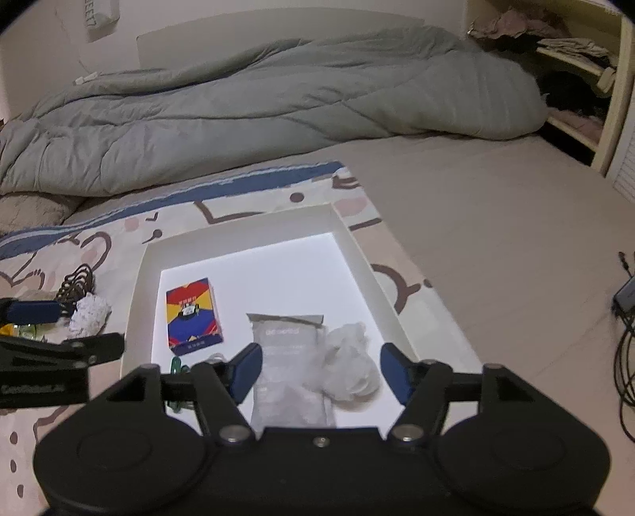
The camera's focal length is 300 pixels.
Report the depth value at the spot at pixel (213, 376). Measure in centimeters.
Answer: Approx. 8.1 cm.
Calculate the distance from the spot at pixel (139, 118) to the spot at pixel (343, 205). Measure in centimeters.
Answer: Approx. 61.2 cm.
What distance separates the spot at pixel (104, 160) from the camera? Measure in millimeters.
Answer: Approx. 520 mm.
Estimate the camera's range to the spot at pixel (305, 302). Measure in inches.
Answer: Approx. 13.5 in.
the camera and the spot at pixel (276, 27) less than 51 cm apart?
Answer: No.
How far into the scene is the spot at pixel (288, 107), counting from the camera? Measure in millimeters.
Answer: Approx. 606 mm.
